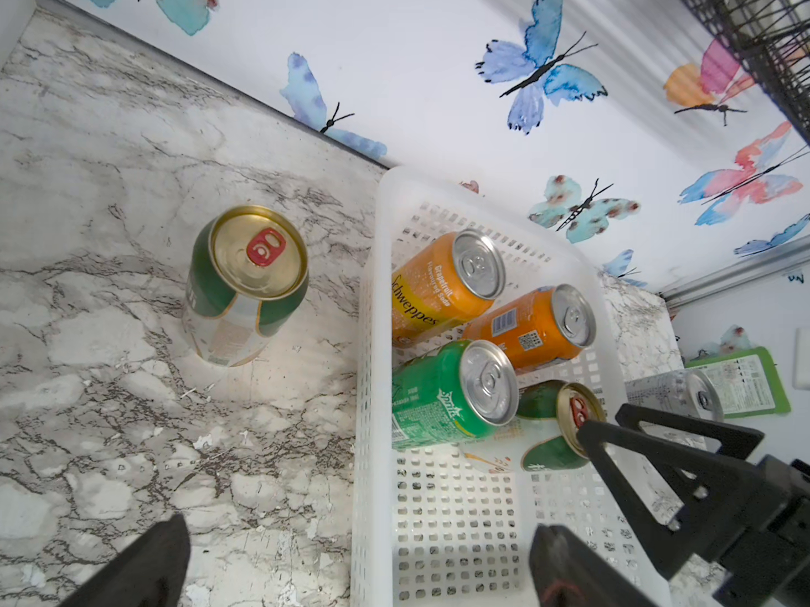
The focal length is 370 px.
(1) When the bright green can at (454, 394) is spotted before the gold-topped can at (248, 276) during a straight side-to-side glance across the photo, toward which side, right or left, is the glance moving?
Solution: left
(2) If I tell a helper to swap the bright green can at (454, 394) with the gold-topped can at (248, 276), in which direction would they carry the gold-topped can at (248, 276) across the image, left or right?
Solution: right
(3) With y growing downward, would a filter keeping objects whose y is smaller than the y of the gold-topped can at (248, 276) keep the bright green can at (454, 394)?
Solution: no
